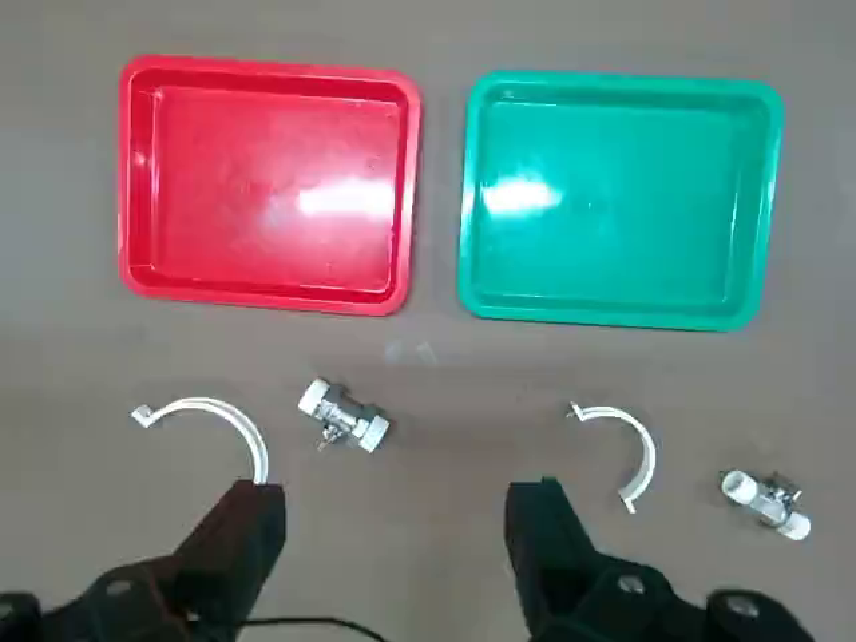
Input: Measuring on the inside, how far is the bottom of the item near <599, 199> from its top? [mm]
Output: 26
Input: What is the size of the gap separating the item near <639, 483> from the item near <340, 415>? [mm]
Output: 208
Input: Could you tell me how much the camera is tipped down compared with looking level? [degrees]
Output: 83
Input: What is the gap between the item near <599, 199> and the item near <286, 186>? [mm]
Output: 50
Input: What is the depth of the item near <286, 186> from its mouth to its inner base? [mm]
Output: 25
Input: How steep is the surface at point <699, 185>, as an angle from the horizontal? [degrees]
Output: 1
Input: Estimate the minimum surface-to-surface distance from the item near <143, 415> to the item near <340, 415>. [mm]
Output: 71
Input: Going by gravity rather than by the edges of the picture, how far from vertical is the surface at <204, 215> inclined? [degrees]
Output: 90
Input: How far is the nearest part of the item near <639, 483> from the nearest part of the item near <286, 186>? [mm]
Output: 225
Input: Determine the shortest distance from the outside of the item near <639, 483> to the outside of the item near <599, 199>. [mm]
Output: 96
